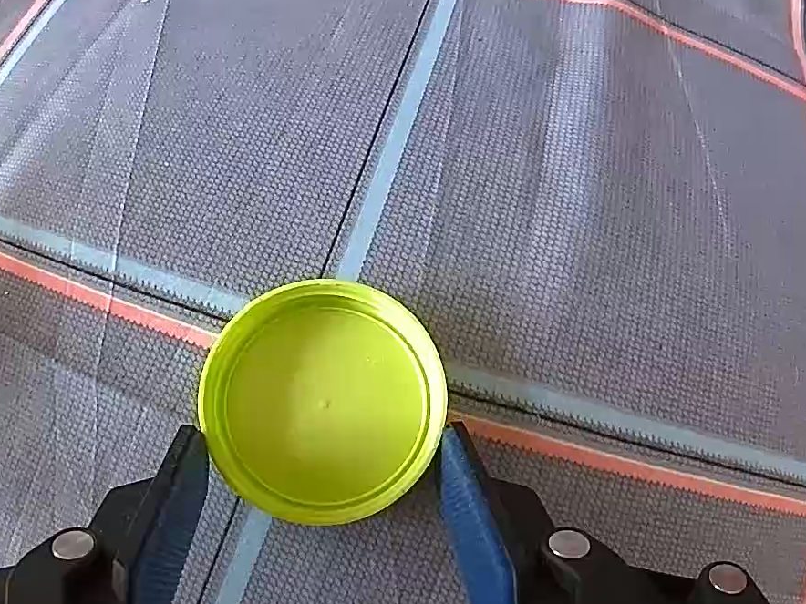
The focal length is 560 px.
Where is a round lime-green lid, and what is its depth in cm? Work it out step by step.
Pixel: (322, 388)
Endpoints: (198, 402), (446, 402)
Apparent size = 446 - 198 = 248 px
True size ≈ 5.5 cm
Distance = focal length · true size / apparent size = 560 · 5.5 / 248 = 12.4 cm
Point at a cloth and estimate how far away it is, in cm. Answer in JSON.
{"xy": [692, 244], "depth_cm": 14.0}
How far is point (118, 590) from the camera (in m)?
0.068
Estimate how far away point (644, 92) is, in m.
0.159
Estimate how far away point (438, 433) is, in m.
0.118
